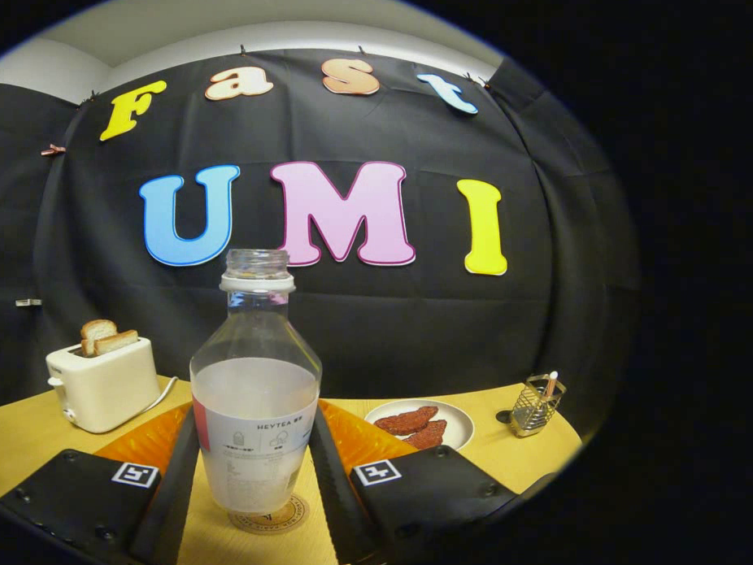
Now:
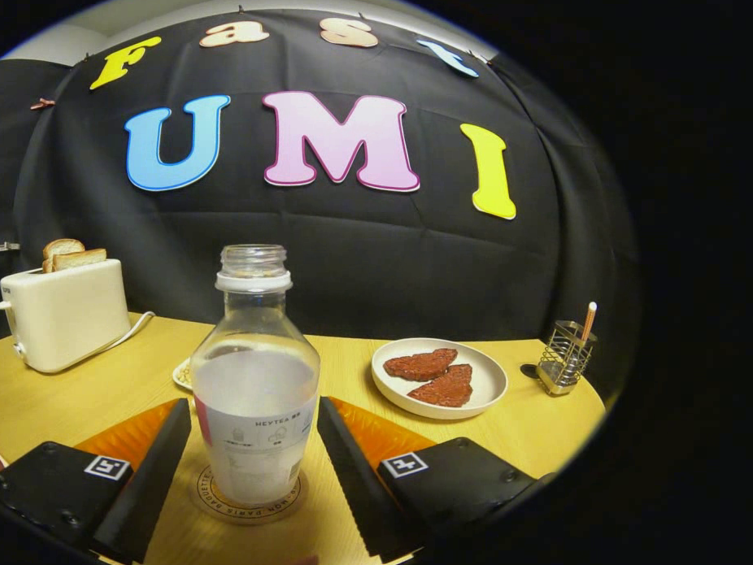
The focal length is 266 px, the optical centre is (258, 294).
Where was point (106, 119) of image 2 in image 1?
[120, 180]
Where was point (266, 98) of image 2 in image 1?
[273, 171]
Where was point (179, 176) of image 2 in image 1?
[195, 252]
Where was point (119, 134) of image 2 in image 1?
[134, 199]
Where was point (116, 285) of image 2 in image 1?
[148, 360]
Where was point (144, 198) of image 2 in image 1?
[163, 271]
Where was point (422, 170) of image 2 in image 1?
[418, 239]
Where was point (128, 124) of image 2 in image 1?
[142, 190]
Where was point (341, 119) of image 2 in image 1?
[344, 193]
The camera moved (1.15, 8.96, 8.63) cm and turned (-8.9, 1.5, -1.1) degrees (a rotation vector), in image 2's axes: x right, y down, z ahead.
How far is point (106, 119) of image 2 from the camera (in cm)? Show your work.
Same point in image 1: (120, 180)
Lens distortion: too large to triangulate
Depth ≈ 56.0 cm
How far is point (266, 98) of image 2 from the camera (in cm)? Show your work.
Same point in image 1: (273, 171)
Lens distortion: too large to triangulate
Depth ≈ 47.0 cm
